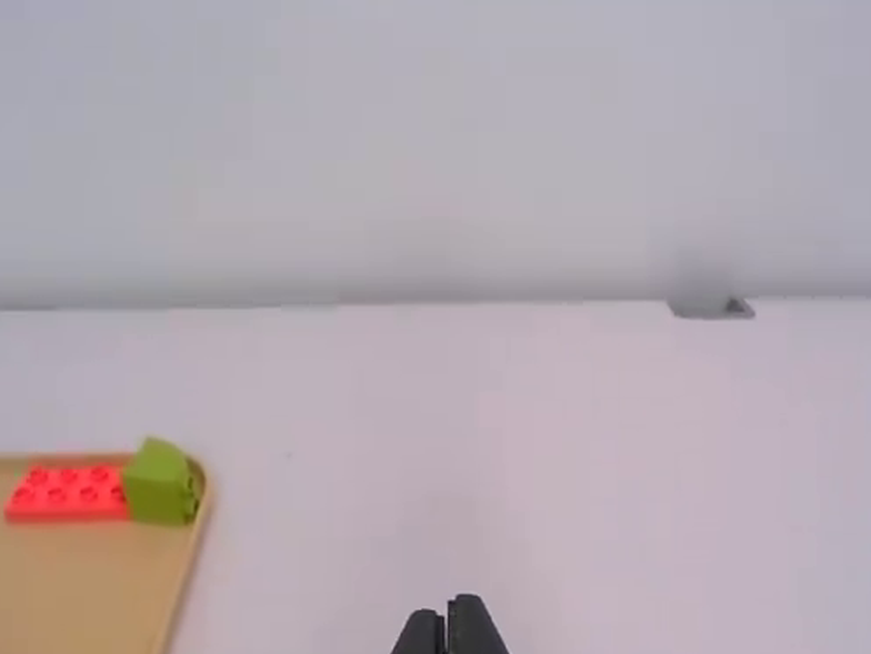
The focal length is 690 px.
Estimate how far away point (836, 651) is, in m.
0.299
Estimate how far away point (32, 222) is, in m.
0.536
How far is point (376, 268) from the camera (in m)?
0.570
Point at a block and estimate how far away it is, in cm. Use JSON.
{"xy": [53, 494], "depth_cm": 35.6}
